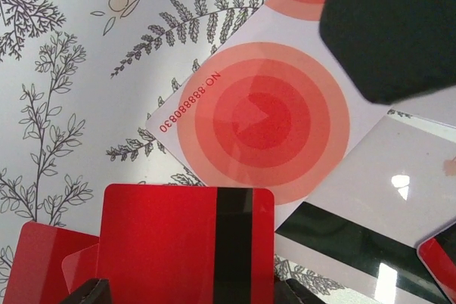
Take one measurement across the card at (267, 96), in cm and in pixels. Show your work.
Physical span ≈ 5.4 cm
Edge pixels: (219, 49), (336, 164)
Span in pixels = √((336 - 219)² + (164 - 49)²) = 164 px
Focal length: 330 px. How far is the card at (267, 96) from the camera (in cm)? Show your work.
Depth = focal length · physical span / span in pixels = 330 · 5.4 / 164 = 10.9 cm
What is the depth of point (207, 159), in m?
0.10
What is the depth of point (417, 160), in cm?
10.0
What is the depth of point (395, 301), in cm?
9.5
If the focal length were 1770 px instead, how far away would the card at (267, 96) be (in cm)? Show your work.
Depth = focal length · physical span / span in pixels = 1770 · 5.4 / 164 = 58.3 cm
